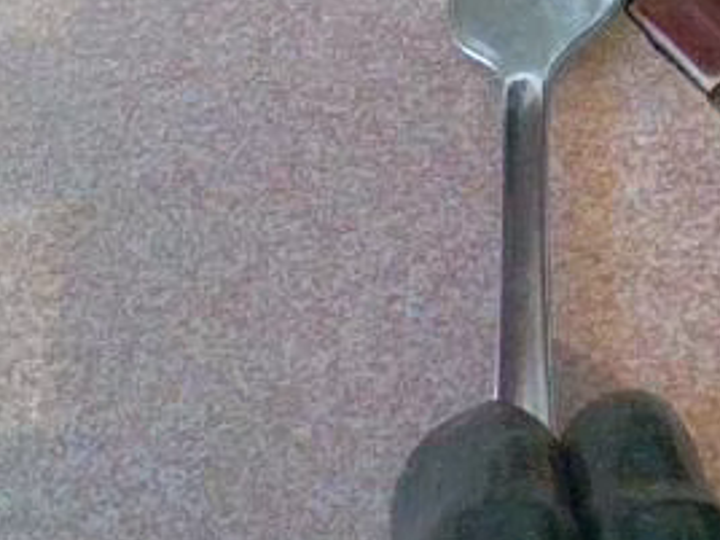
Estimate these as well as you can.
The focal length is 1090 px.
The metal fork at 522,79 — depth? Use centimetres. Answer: 13.0
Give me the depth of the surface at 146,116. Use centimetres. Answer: 14.9
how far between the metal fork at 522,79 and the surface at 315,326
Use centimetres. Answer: 3.8
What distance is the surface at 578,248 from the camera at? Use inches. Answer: 4.6
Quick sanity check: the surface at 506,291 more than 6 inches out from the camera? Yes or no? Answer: no
